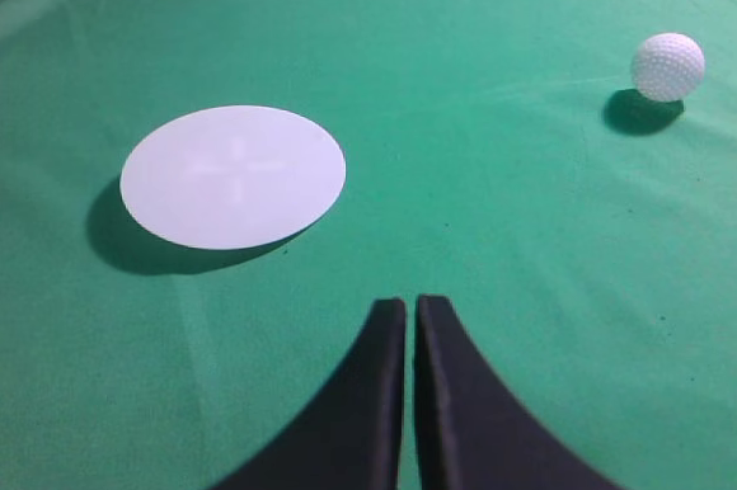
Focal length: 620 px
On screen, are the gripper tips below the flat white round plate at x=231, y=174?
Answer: Yes.
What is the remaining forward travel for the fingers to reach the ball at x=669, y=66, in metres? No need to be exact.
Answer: Something like 0.25 m.
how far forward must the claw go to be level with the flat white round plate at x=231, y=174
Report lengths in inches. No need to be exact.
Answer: 9 in along the approach axis.
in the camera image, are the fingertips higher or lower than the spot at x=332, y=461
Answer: In the camera image, the fingertips appear higher than the spot at x=332, y=461.
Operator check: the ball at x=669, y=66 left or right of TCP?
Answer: That's right.
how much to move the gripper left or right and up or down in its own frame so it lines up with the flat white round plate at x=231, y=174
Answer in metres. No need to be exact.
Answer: The gripper should go 0.10 m left and 0.05 m down.
